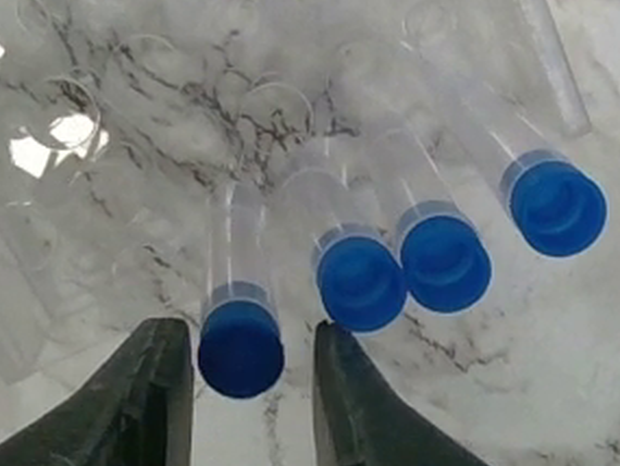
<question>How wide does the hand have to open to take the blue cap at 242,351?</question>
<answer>1.2 cm</answer>
